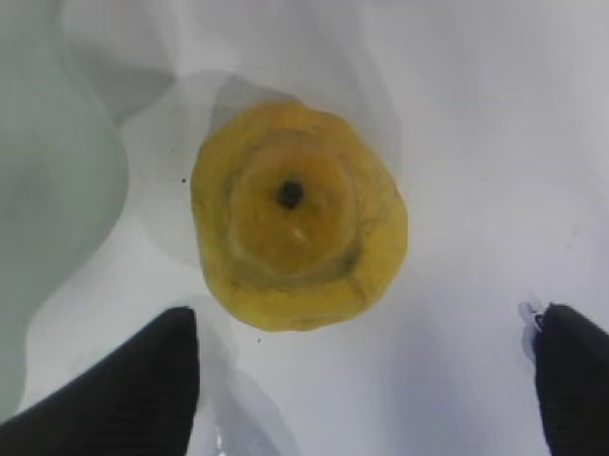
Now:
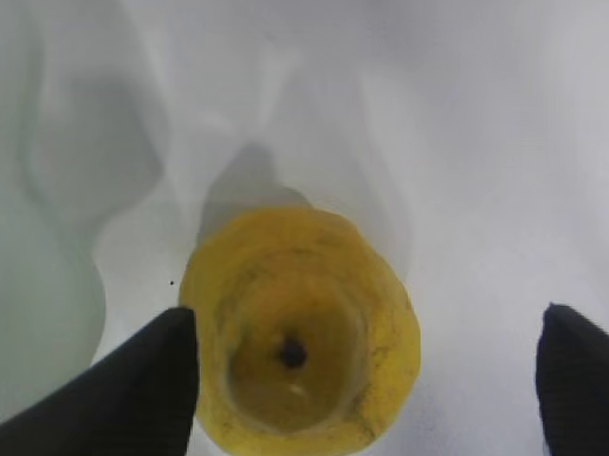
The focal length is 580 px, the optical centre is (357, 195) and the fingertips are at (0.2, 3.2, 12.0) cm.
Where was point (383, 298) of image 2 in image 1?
[372, 179]
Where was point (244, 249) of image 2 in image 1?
[248, 131]
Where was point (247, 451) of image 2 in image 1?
[252, 311]
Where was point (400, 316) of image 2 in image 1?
[388, 197]
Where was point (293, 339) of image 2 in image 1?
[292, 182]
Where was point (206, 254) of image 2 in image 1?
[214, 141]
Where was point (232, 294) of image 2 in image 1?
[238, 167]
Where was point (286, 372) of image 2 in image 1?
[286, 213]
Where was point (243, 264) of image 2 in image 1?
[247, 142]
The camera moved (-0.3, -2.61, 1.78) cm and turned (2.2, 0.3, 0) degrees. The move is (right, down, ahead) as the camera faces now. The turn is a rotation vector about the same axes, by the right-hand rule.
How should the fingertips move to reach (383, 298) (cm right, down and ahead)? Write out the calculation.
In image 1: (372, 179)
Lens distortion: small
Without the rotation = (372, 179) rotated by (-2.2, -0.3, 0) degrees = (369, 201)
Parallax in y = 201 − 298 = -97 px
Pixels from centre = 201 − 195 = 6 px
Depth = (focal length × move down − pixels from centre × move ahead) ÷ parallax = (580 × (-2.61) − 6 × 1.78) ÷ (-97) = (-1513.8 − 10.68) ÷ (-97) = -1524.48 ÷ (-97) = 15.7 cm
Right of the camera = (x − centre x) × depth ÷ focal length = (383 − 357) × 15.7 ÷ 580 = 0.7 cm
Down from the camera = (y − centre y) × depth ÷ focal length = (298 − 195) × 15.7 ÷ 580 = 2.8 cm
Offset = (right, down, depth) − fingertips = (0.7, 2.8, 15.7) − (0.2, 3.2, 12.0) = (0.5, -0.4, 3.7) cm
Between the fingers? no
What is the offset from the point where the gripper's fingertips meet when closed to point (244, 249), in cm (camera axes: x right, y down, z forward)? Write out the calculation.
In image 1: (248, 131)
Lens distortion: small
Without the rotation = (248, 131) rotated by (-2.2, -0.3, 0) degrees = (245, 153)
Parallax in y = 153 − 249 = -96 px
Pixels from centre = 153 − 195 = -42 px
Depth = (focal length × move down − pixels from centre × move ahead) ÷ parallax = (580 × (-2.61) − (-42) × 1.78) ÷ (-96) = (-1513.8 − (-74.76)) ÷ (-96) = -1439.04 ÷ (-96) = 15.0 cm
Right of the camera = (x − centre x) × depth ÷ focal length = (244 − 357) × 15.0 ÷ 580 = -2.9 cm
Down from the camera = (y − centre y) × depth ÷ focal length = (249 − 195) × 15.0 ÷ 580 = 1.4 cm
Offset = (right, down, depth) − fingertips = (-2.9, 1.4, 15.0) − (0.2, 3.2, 12.0) = (-3.1, -1.8, 3.0) cm
Between the fingers? no
